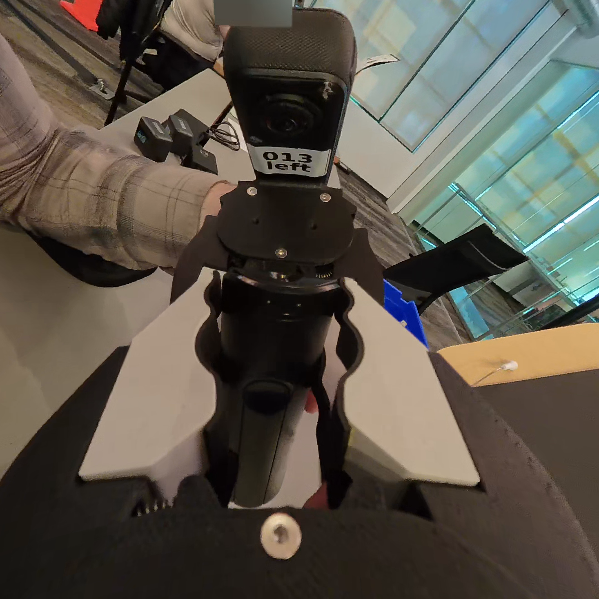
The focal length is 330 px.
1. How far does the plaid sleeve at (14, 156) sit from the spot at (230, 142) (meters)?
0.869 meters
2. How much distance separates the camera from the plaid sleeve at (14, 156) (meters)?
0.271 meters
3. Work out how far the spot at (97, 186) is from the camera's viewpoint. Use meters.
0.291 meters
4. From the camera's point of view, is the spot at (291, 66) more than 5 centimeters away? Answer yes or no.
yes
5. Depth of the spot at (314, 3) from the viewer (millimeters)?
3925 millimeters
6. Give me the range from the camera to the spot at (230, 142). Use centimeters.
105.4 centimeters
